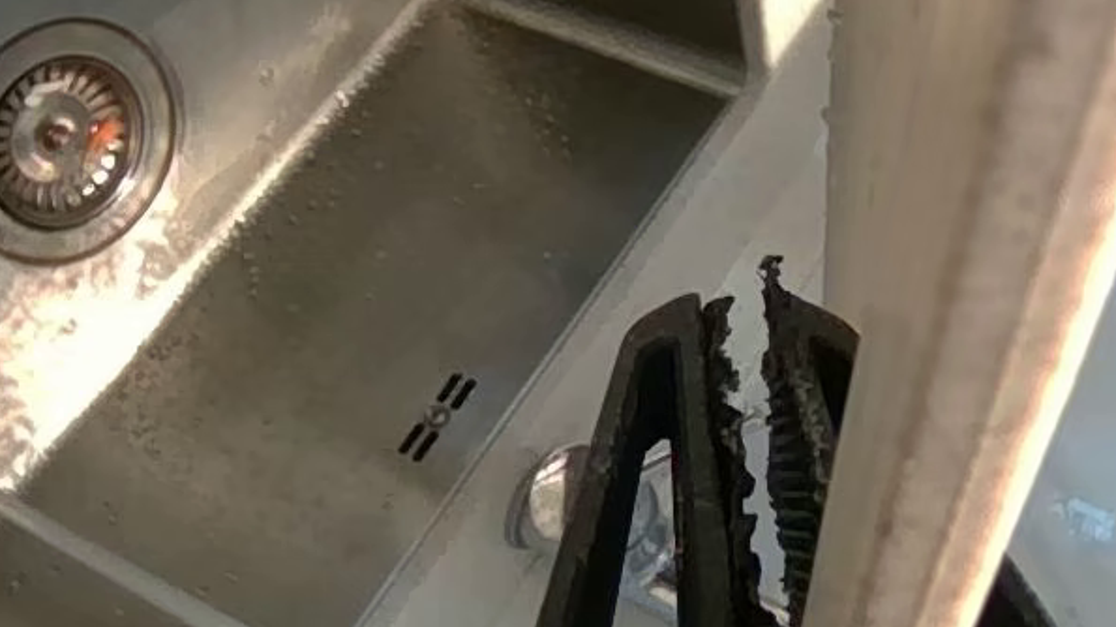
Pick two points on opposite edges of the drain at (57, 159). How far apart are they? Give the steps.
Physical span ≈ 11.3 cm
Edge pixels: (35, 262), (87, 22)
Span in the image = √((87 − 35)² + (262 − 22)²) = 246 px
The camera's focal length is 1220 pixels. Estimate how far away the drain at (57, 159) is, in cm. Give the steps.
Depth = focal length × physical span / span in the image = 1220 × 11.3 / 246 = 56.0 cm
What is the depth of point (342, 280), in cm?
63.5
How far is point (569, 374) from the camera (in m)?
0.599
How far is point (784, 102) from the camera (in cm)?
68.3
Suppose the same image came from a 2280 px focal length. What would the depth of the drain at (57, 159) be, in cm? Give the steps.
Depth = focal length × physical span / span in the image = 2280 × 11.3 / 246 = 104.7 cm
